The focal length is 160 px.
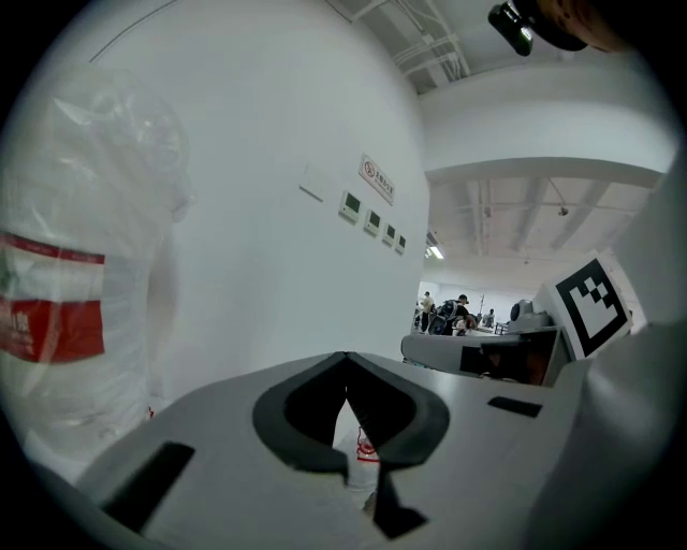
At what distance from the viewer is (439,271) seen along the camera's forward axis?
5088 millimetres

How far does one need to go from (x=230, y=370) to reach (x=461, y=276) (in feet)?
19.490

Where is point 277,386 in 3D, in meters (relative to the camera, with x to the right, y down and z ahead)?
(-0.031, 0.053, 0.065)

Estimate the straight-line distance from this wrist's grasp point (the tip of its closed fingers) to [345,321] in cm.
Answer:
49.4

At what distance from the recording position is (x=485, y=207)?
2621 mm

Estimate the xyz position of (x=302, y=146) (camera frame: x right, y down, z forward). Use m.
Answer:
(-0.119, -0.375, 0.397)

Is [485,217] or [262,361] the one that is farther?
[485,217]

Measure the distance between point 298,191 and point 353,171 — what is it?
262 millimetres

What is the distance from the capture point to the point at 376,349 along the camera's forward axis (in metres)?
0.763

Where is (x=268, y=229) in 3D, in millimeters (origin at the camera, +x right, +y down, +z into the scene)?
(-182, -110, 373)

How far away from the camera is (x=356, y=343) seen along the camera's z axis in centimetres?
64.8

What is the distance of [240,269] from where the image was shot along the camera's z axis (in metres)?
0.337

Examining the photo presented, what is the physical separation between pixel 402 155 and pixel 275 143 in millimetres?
783

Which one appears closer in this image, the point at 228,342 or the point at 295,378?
the point at 295,378

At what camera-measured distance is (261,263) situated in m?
0.369

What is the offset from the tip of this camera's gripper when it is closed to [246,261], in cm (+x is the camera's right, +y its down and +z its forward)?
(-23.2, -8.2, 23.4)

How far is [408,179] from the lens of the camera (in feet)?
2.826

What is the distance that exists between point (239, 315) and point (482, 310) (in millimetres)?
6132

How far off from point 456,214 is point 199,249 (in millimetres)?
4365

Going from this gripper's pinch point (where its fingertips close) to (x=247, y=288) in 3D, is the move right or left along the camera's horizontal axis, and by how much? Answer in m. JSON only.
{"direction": "left", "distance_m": 0.233}

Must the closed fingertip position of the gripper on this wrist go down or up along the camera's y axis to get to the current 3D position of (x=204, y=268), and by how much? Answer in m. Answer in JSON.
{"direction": "up", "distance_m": 0.066}

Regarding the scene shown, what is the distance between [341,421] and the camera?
0.620m

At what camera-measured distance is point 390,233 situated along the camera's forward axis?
0.743 metres

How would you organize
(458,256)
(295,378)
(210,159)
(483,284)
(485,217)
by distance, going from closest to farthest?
1. (295,378)
2. (210,159)
3. (485,217)
4. (483,284)
5. (458,256)

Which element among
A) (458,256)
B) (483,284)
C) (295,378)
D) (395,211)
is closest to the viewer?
(295,378)

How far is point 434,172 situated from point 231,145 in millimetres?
1316

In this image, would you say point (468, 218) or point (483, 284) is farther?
point (483, 284)
